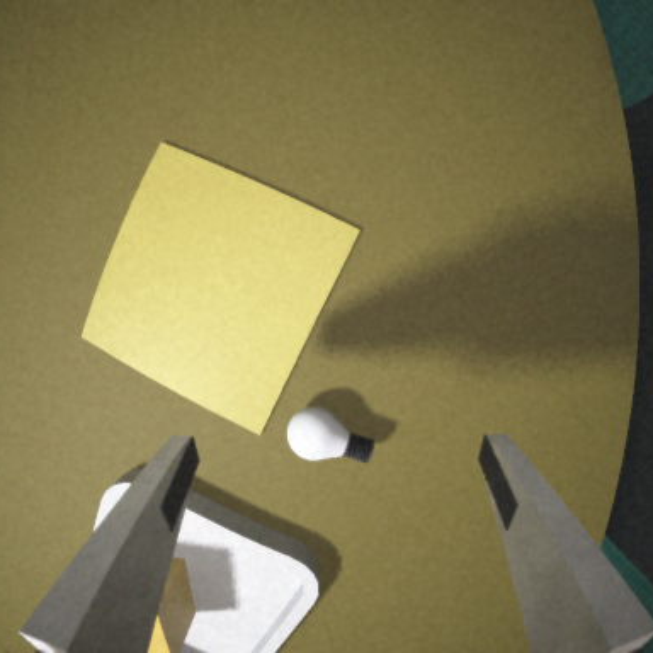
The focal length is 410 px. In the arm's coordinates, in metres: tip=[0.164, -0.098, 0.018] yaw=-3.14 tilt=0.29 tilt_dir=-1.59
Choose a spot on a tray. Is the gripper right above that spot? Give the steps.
Tray: at (235, 579)
Going straight down, the gripper lands at: (337, 396)
Error right in the picture ≈ -0.057 m
Error up in the picture ≈ -0.111 m
Picture right, in the arm's axes = (cos(yaw), sin(yaw)) = (cos(-3.14), sin(-3.14)) = (-1.000, -0.002)
Picture up, in the arm's axes = (-sin(yaw), cos(yaw)) = (0.002, -1.000)
Move = error right * picture right + error up * picture up = -0.057 * (-1.000, -0.002) + (-0.111) * (0.002, -1.000) = (0.057, 0.111) m
Goal = tip + move = (0.164, -0.098) + (0.057, 0.111) = (0.221, 0.013) m
Length of the move = sqrt(0.057^2 + 0.111^2) = 0.125 m
Lined up (within 0.02 m)? 0.125 >= 0.02, so no
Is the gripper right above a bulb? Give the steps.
Bulb: at (325, 437)
Going straight down, the gripper lands at: (337, 396)
Error right in the picture ≈ -0.005 m
Error up in the picture ≈ -0.011 m
Picture right, in the arm's axes = (cos(yaw), sin(yaw)) = (cos(-3.14), sin(-3.14)) = (-1.000, -0.002)
Picture up, in the arm's axes = (-sin(yaw), cos(yaw)) = (0.002, -1.000)
Move = error right * picture right + error up * picture up = -0.005 * (-1.000, -0.002) + (-0.011) * (0.002, -1.000) = (0.005, 0.011) m
Goal = tip + move = (0.164, -0.098) + (0.005, 0.011) = (0.169, -0.087) m
Length of the move = sqrt(0.005^2 + 0.011^2) = 0.012 m
Lined up (within 0.02 m)? 0.012 < 0.02, so yes
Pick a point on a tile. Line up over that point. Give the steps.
Tile: at (215, 284)
Going straight down, the gripper lands at: (337, 396)
Error right in the picture ≈ -0.054 m
Error up in the picture ≈ 0.052 m
Picture right, in the arm's axes = (cos(yaw), sin(yaw)) = (cos(-3.14), sin(-3.14)) = (-1.000, -0.002)
Picture up, in the arm's axes = (-sin(yaw), cos(yaw)) = (0.002, -1.000)
Move = error right * picture right + error up * picture up = -0.054 * (-1.000, -0.002) + 0.052 * (0.002, -1.000) = (0.054, -0.052) m
Goal = tip + move = (0.164, -0.098) + (0.054, -0.052) = (0.218, -0.150) m
Length of the move = sqrt(0.054^2 + (-0.052)^2) = 0.075 m
Already lined up (within 0.02 m)? 0.075 >= 0.02, so no
